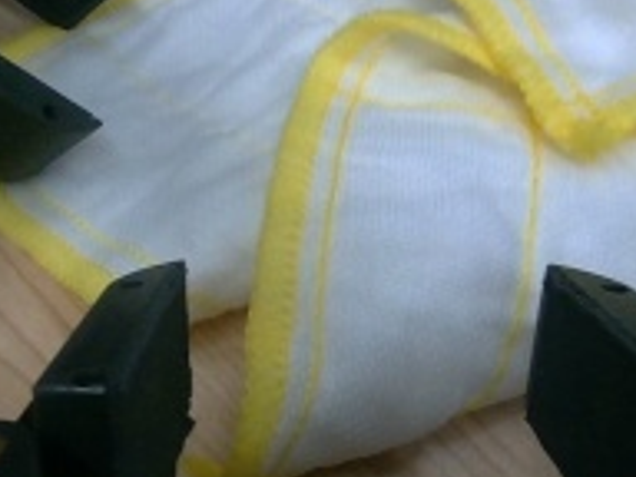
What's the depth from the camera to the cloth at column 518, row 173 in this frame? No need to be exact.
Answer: roughly 129 mm
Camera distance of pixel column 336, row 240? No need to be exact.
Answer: roughly 115 mm
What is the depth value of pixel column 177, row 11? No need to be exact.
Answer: roughly 175 mm
